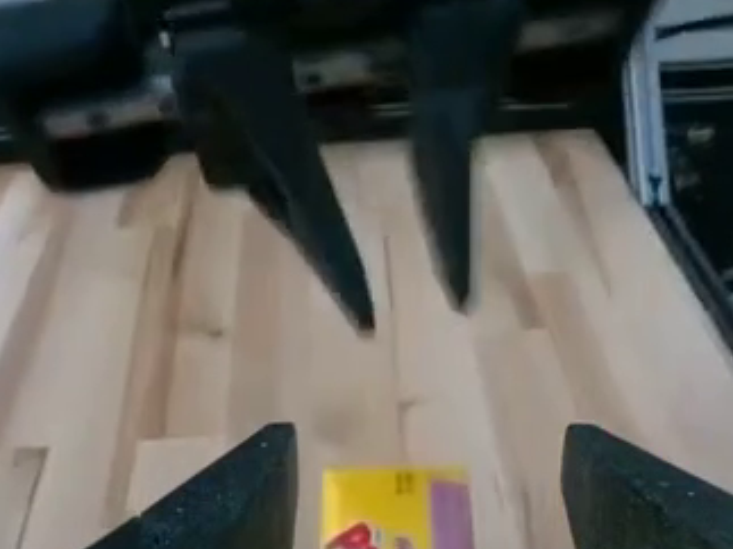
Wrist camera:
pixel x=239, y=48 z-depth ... 190 millimeters
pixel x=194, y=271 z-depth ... 467 millimeters
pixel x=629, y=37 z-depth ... 232 millimeters
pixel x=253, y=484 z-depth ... 82 millimeters
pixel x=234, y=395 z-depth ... 384 millimeters
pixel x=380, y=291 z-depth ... 447 millimeters
